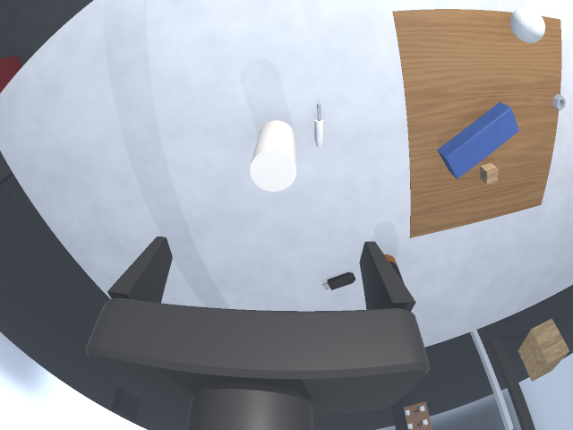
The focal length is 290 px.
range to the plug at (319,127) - 0.290 m
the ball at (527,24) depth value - 0.180 m
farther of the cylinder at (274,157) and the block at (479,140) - The block
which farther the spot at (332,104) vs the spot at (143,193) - The spot at (143,193)
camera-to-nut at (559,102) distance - 0.245 m
